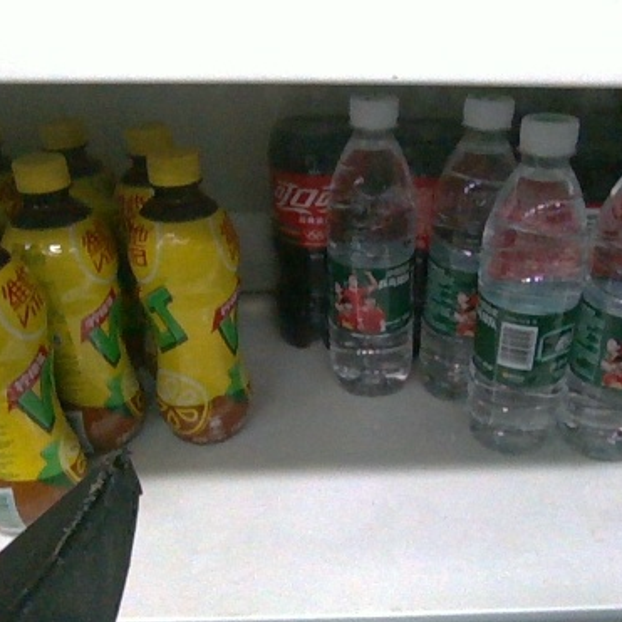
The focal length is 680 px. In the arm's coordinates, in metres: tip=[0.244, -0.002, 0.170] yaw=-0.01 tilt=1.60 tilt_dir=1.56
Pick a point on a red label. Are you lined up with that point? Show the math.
Red label: pixel (302, 196)
Going straight down, the gripper lands: below the image
Gap right in the image ≈ -0.043 m
Gap up in the image ≈ 0.404 m
Image right, in the arm's axes = (cos(yaw), sin(yaw)) = (cos(-0.01), sin(-0.01)) = (1.000, -0.010)
Image up, in the arm's axes = (-sin(yaw), cos(yaw)) = (0.010, 1.000)
Move = gap right × image right + gap up × image up = -0.043 × (1.000, -0.010) + 0.404 × (0.010, 1.000) = (-0.039, 0.404) m
Goal = tip + move = (0.244, -0.002) + (-0.039, 0.404) = (0.205, 0.402) m
Distance to move = √((-0.039)² + 0.404²) = 0.406 m
Lined up (within 0.02 m)? 0.406 ≥ 0.02, so no
